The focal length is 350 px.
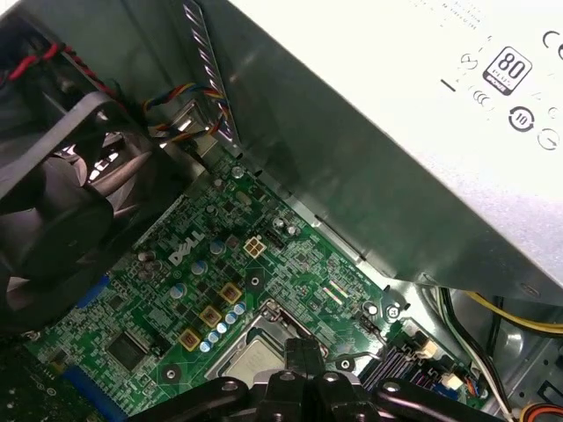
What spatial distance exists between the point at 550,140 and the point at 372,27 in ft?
0.173

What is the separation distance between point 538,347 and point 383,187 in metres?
0.198

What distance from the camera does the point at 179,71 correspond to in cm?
15.7

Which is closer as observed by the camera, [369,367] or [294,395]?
[294,395]

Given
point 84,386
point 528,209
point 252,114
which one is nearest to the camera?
point 528,209

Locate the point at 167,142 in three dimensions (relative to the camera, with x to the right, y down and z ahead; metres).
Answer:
(-0.062, -0.039, 0.189)

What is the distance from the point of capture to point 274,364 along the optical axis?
0.206 meters

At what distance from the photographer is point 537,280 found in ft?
0.285

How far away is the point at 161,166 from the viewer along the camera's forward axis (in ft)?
0.486

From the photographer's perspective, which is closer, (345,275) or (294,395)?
(294,395)

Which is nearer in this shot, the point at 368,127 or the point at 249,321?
the point at 368,127

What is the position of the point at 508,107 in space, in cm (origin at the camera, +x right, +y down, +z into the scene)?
(5.7, -2.7, 8.7)

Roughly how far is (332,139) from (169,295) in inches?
6.09

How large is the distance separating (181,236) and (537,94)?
0.191 metres

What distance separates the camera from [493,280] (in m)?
0.107

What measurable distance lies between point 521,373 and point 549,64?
21.2cm

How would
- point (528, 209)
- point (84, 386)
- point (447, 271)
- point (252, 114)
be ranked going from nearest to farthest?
point (528, 209)
point (447, 271)
point (252, 114)
point (84, 386)

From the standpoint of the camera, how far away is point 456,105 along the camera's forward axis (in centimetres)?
8.6

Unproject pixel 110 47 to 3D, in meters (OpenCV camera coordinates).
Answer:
(-0.060, -0.059, 0.120)

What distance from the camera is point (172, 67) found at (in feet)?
0.499

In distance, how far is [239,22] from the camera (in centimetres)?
9.4

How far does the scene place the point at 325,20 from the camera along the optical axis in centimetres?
8.9

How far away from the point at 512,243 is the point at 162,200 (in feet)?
0.462
